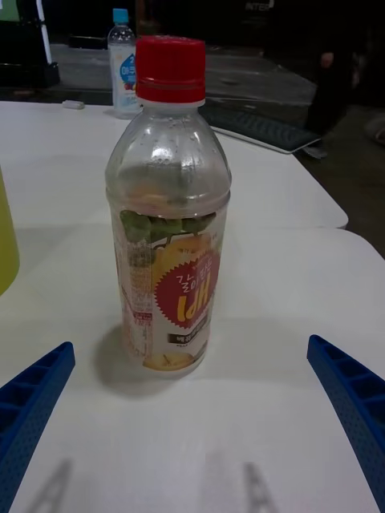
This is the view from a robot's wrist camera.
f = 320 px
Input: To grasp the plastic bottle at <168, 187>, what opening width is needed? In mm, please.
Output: The true width of the plastic bottle at <168, 187> is 60 millimetres.
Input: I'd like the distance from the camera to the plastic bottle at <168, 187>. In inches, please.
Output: The camera sees the plastic bottle at <168, 187> at a depth of 5.7 inches.
